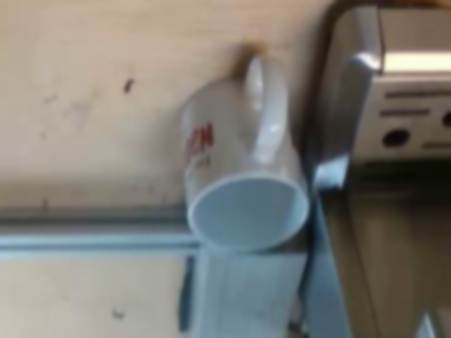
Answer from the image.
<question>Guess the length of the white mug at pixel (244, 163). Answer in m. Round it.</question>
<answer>0.12</answer>
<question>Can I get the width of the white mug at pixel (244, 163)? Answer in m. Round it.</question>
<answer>0.08</answer>
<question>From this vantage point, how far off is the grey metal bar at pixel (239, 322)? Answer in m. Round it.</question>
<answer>0.66</answer>
